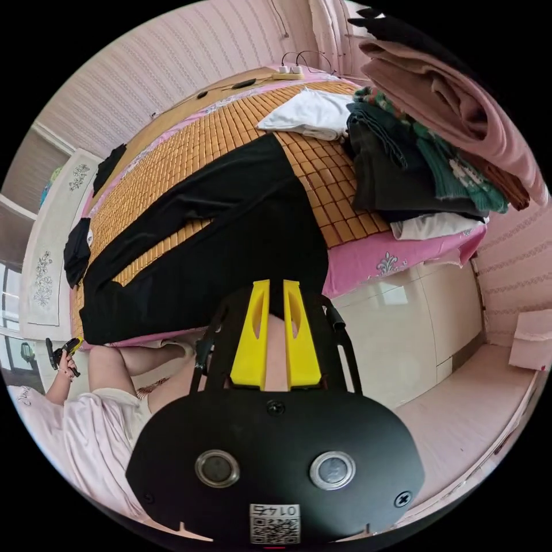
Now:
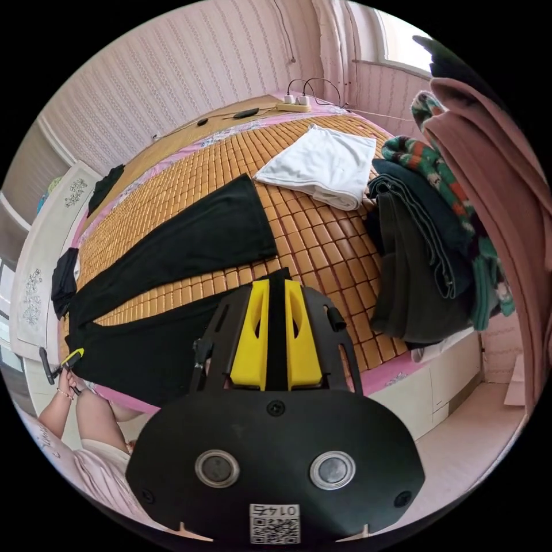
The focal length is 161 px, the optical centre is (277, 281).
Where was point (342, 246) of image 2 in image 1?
[326, 160]
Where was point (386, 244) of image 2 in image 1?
[355, 149]
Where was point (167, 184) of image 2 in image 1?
[178, 144]
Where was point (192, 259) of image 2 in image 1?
[209, 182]
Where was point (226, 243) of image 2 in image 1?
[236, 168]
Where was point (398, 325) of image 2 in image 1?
[369, 198]
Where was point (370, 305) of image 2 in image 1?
[350, 194]
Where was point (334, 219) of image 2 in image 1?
[320, 145]
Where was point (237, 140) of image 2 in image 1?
[238, 104]
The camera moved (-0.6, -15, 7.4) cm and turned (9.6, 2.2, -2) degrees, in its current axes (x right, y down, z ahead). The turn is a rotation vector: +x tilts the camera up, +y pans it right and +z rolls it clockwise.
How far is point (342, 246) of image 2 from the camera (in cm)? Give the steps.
In image 1: (326, 160)
Lens distortion: too large to triangulate
Estimated depth ~ 25.6 cm
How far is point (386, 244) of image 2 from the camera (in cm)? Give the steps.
In image 1: (355, 149)
Lens distortion: too large to triangulate
Estimated depth ~ 19.3 cm
